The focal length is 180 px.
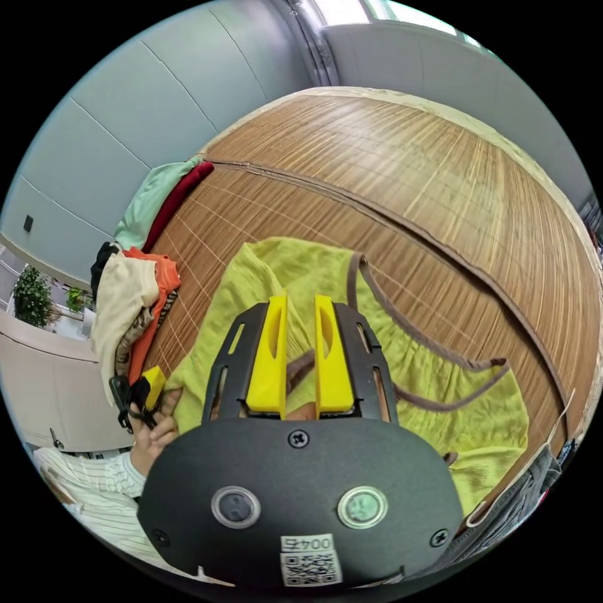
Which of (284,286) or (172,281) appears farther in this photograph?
(172,281)

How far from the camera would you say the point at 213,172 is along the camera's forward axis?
434 mm

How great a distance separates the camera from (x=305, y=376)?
0.686 ft

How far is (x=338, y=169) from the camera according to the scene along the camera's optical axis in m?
0.286

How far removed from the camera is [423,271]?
0.672ft

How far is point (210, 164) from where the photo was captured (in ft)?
1.391

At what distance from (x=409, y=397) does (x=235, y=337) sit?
0.198 metres

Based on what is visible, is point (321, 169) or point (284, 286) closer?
point (284, 286)

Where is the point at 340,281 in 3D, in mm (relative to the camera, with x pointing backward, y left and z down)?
(-222, -48, -31)

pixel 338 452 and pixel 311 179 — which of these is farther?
pixel 311 179

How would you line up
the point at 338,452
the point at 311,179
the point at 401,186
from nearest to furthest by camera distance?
the point at 338,452, the point at 401,186, the point at 311,179

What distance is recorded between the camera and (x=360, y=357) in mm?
75

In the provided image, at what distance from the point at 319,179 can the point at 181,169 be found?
19.11 inches

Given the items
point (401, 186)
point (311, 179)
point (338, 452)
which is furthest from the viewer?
point (311, 179)

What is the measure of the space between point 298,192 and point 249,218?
0.110 meters

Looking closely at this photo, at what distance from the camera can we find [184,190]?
0.419 meters

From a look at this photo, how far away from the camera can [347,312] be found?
0.329ft

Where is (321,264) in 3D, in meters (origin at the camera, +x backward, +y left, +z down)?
(-0.236, -0.026, -0.056)

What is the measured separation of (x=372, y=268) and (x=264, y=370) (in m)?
0.206

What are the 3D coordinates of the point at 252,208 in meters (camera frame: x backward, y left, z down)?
(-0.320, 0.103, -0.196)

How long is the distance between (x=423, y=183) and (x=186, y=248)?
21.03 inches

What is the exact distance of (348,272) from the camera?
8.49 inches

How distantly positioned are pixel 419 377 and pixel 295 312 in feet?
0.577
